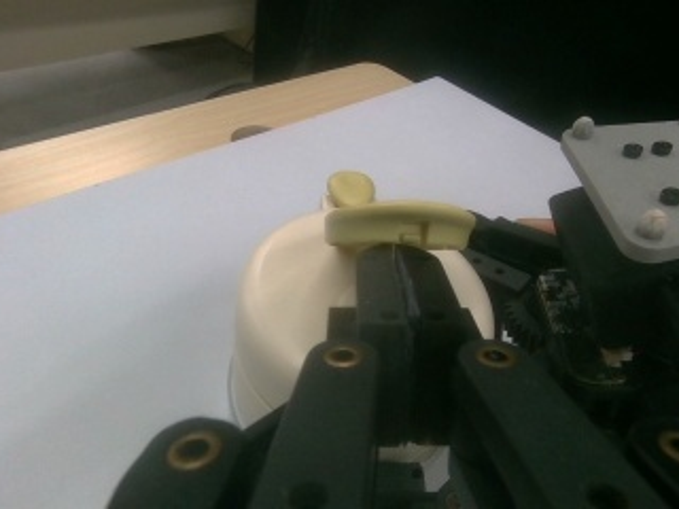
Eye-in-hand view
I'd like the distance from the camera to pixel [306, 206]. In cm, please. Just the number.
33.8

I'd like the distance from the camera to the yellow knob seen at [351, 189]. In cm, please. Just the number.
17.3

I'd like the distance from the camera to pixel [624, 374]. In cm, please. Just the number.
11.8

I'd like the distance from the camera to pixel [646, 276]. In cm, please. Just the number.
10.4

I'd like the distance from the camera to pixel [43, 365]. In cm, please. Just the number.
22.3

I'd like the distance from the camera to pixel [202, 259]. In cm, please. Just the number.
28.7

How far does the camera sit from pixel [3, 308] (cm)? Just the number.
24.1

